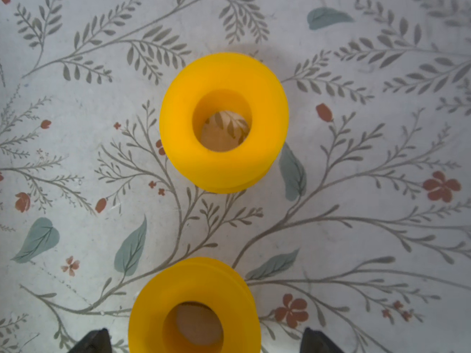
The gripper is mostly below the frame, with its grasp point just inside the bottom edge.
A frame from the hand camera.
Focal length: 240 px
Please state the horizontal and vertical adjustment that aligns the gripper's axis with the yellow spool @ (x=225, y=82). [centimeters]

right: 0.8 / up: 8.7

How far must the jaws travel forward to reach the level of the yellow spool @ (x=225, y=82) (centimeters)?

5.9

